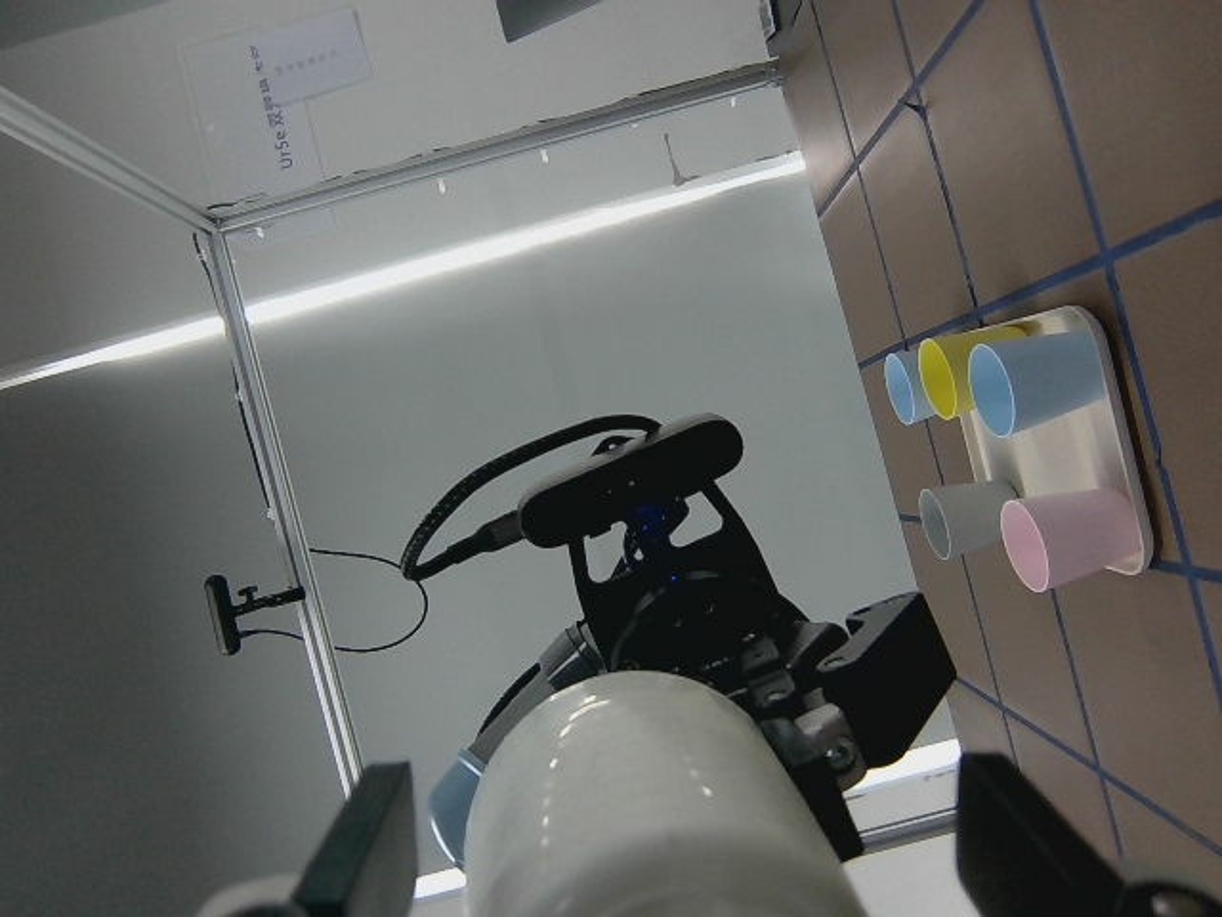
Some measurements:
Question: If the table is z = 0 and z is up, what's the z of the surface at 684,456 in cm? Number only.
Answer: 35.6

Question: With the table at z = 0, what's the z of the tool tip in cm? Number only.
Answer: 38.3

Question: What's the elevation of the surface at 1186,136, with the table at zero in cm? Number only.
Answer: 0.0

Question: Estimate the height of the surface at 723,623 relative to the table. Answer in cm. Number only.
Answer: 36.0

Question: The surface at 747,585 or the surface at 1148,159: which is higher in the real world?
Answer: surface at 747,585

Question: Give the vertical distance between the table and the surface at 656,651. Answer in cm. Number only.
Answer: 38.5

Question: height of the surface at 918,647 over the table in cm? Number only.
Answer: 31.3

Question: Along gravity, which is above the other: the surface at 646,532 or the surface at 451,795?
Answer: surface at 451,795

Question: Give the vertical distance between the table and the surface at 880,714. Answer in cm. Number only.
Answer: 33.3

